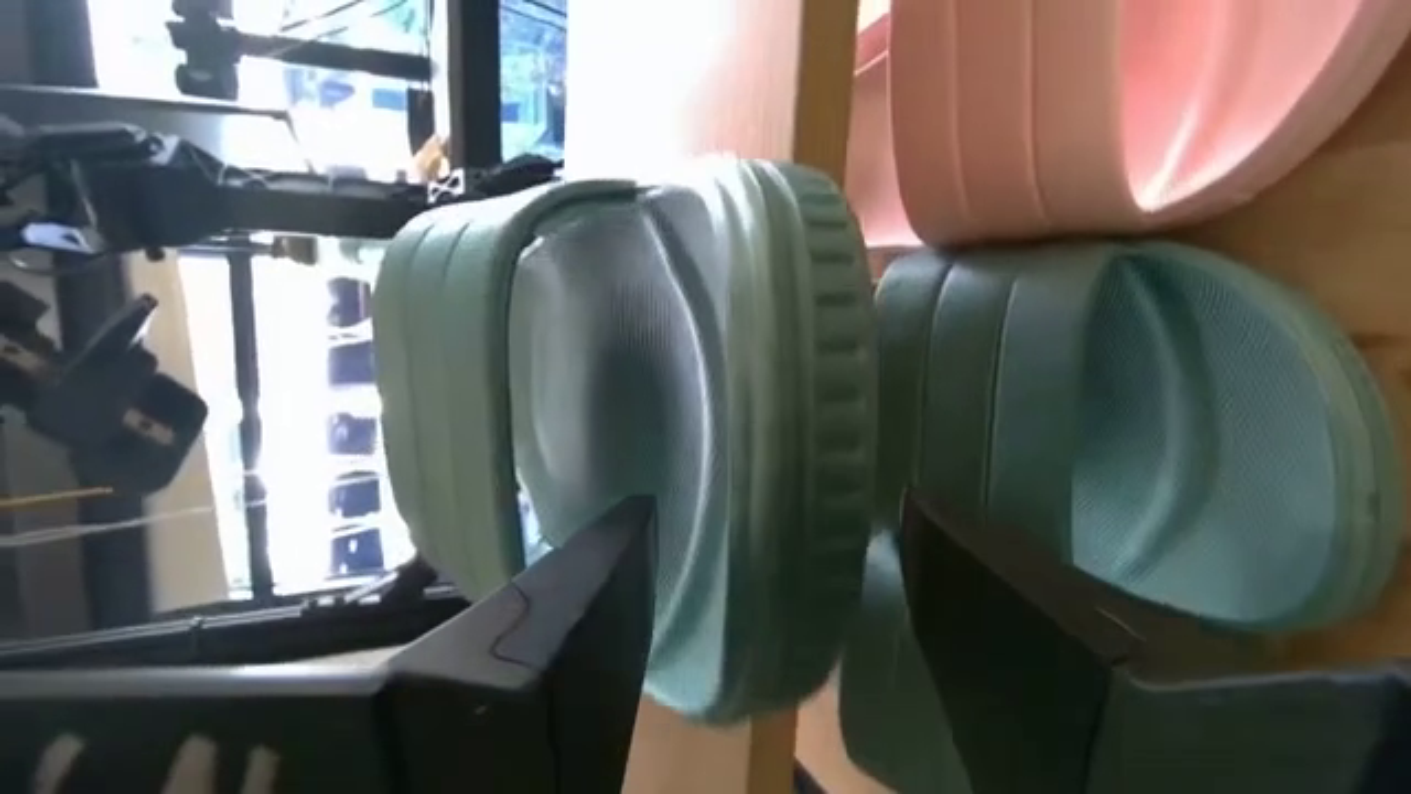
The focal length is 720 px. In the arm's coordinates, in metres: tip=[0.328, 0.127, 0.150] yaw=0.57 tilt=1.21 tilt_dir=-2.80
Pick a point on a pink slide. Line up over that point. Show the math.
Pink slide: at (1065, 117)
Where the gripper would land: (1355, 452)
Error right in the image ≈ -0.064 m
Error up in the image ≈ 0.082 m
Image right, in the arm's axes = (cos(yaw), sin(yaw)) = (cos(0.57), sin(0.57)) = (0.842, 0.540)
Image up, in the arm's axes = (-sin(yaw), cos(yaw)) = (-0.540, 0.842)
Move = error right · image right + error up · image up = -0.064 · (0.842, 0.540) + 0.082 · (-0.540, 0.842) = (-0.098, 0.034) m
Target = tip + move = (0.328, 0.127) + (-0.098, 0.034) = (0.230, 0.161) m
Length of the move = √((-0.098)² + 0.034²) = 0.104 m
Already lined up (within 0.02 m)? 0.104 ≥ 0.02, so no
